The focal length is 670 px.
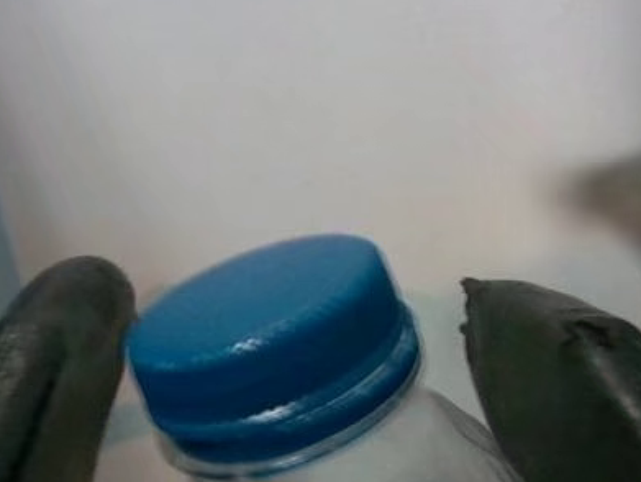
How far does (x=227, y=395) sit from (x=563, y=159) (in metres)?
0.067

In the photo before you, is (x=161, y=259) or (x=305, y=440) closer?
(x=305, y=440)

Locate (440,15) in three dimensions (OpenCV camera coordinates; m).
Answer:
(0.019, -0.036, 0.107)

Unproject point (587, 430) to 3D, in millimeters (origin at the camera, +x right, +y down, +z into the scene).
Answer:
(28, 20, 75)

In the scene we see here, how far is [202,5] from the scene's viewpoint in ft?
0.358

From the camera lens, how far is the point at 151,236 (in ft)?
0.386

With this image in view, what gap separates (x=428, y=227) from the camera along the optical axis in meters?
0.112

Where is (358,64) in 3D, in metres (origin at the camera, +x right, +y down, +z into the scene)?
(0.006, -0.029, 0.110)

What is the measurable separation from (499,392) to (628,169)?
0.138 ft

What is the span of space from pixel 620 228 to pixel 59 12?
0.326 ft

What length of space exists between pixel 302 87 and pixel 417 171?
23 millimetres

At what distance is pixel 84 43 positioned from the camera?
0.111m

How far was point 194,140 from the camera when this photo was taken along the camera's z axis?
0.373ft

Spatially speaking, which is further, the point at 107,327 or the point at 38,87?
the point at 38,87

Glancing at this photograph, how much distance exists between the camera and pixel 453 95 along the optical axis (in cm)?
11.0

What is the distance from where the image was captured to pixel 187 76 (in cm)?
11.2

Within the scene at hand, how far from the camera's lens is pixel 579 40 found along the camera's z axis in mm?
104

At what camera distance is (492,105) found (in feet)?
0.358

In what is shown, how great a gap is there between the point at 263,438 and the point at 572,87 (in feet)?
0.234

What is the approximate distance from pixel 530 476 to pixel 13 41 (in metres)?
0.105

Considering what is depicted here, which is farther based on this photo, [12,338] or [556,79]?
[556,79]
